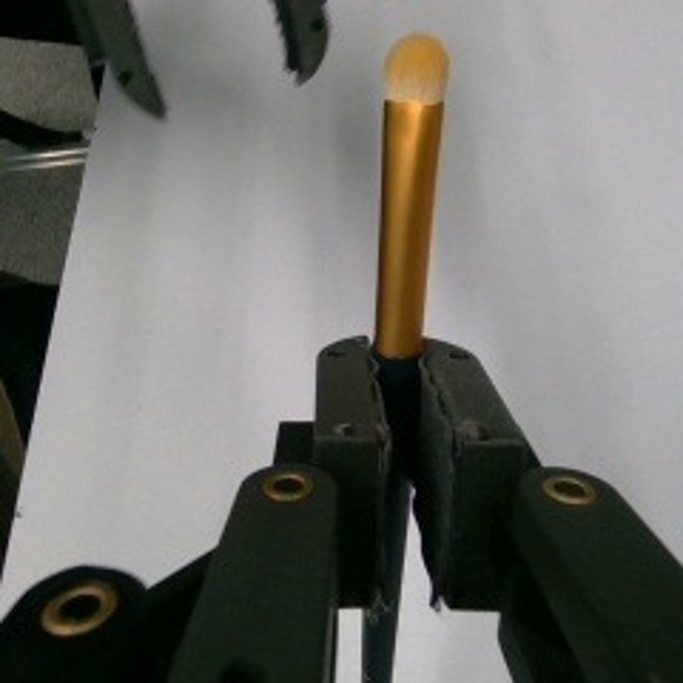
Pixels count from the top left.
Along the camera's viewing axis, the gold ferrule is 3 inches out.
